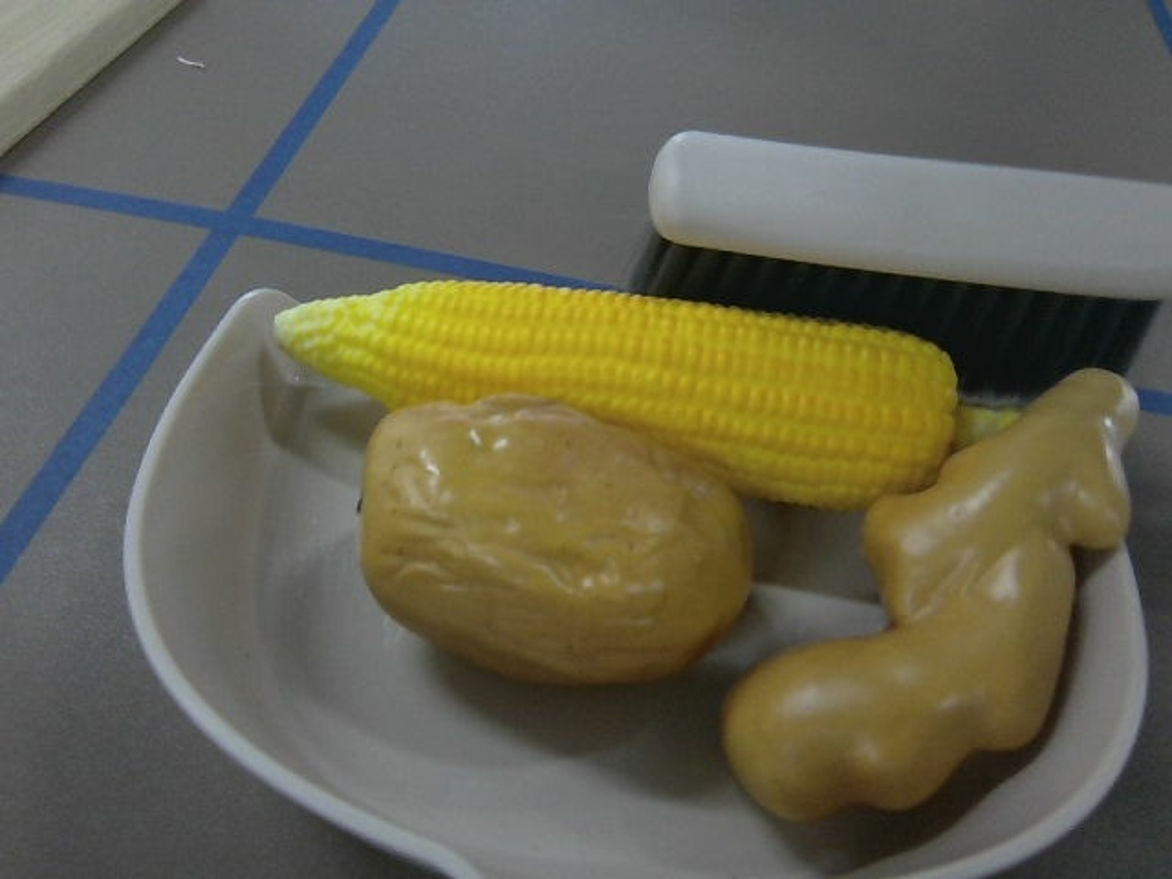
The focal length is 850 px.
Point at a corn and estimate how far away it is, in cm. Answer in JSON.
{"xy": [803, 411], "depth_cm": 19.8}
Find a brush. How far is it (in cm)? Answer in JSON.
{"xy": [1035, 273], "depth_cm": 19.6}
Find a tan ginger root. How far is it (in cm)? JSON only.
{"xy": [848, 722], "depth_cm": 15.6}
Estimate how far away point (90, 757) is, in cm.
19.2
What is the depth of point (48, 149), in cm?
32.1
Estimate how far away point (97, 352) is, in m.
0.263
